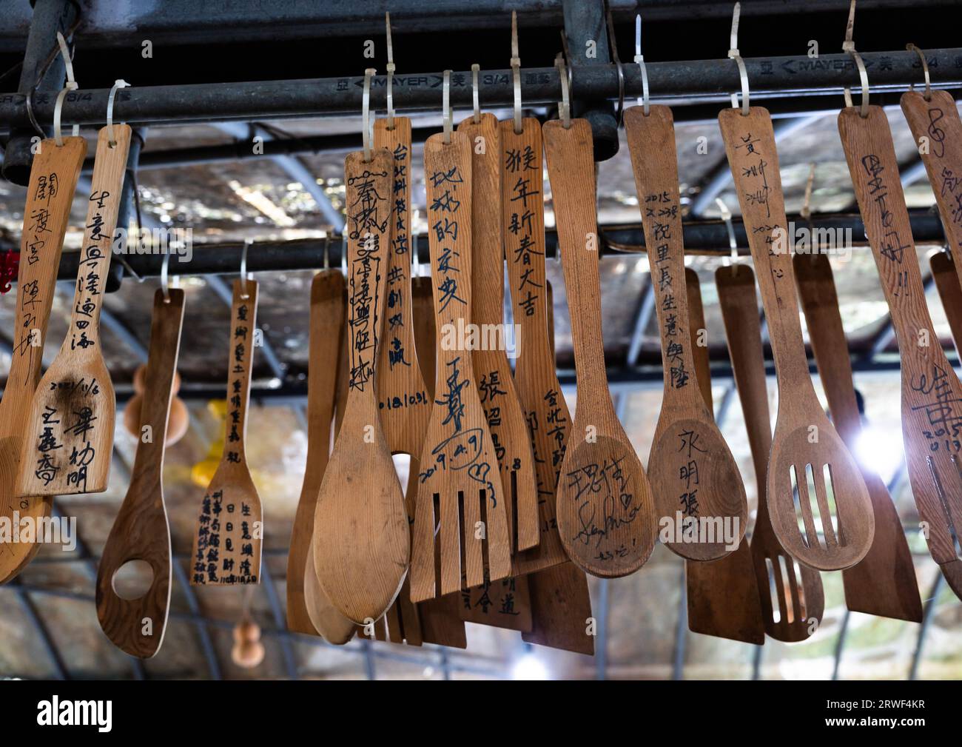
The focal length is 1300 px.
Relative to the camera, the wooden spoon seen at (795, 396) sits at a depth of 0.85 m.
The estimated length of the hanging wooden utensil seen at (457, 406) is 0.29 m.
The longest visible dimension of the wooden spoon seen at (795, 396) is 0.30 m.
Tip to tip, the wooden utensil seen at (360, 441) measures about 0.30 m.
